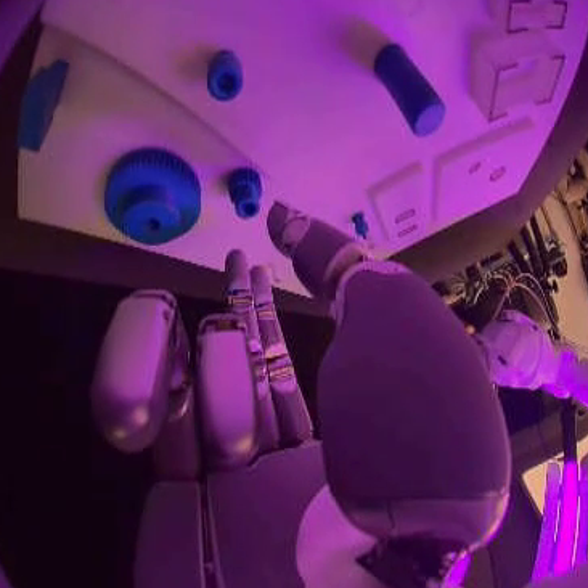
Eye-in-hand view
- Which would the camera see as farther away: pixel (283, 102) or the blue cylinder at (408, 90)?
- pixel (283, 102)
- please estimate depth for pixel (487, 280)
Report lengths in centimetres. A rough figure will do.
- approx. 96 centimetres
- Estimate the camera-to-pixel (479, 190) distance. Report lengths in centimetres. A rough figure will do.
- approx. 19 centimetres
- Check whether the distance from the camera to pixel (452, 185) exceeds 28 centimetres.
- no
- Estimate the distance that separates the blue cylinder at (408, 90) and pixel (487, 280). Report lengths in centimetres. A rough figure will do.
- approx. 142 centimetres
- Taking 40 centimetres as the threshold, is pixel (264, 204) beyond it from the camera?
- no
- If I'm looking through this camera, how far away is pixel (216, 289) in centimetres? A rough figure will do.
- approx. 27 centimetres
